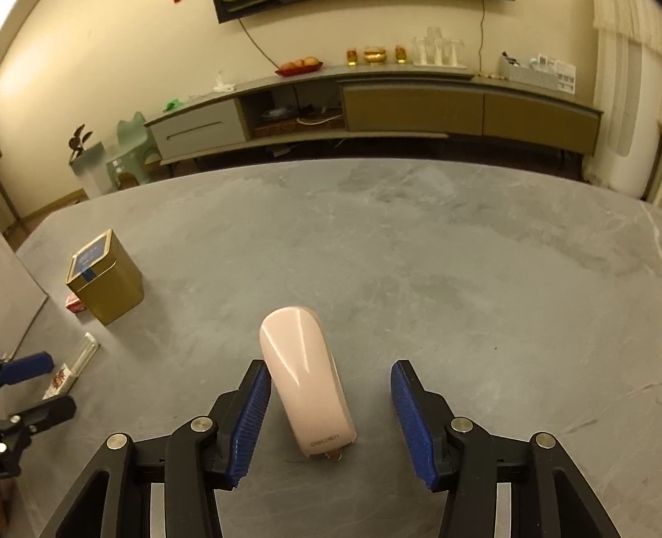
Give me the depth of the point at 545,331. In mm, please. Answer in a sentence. The depth is 129 mm.
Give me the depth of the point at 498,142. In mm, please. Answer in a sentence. The depth is 1150 mm.
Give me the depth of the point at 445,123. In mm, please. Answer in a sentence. The depth is 1027 mm.
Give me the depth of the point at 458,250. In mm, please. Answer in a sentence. The depth is 183 mm.
